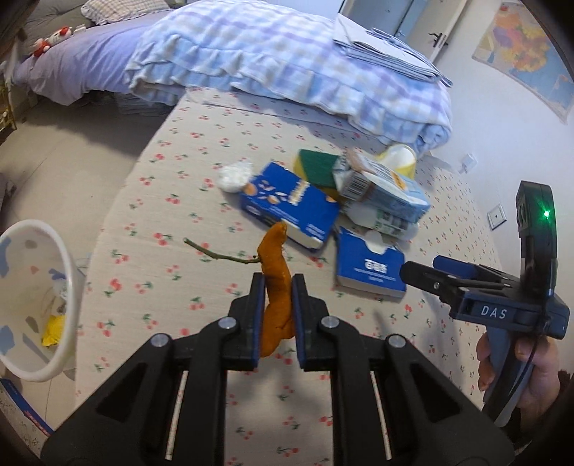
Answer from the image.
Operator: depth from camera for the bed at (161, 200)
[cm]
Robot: 20.0 centimeters
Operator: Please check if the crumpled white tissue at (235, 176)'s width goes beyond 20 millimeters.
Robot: yes
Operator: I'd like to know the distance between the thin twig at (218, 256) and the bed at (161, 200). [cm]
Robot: 8.4 centimeters
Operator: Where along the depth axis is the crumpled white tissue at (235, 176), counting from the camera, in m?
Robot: 0.214 meters
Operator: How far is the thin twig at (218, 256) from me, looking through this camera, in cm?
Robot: 18.8 centimeters
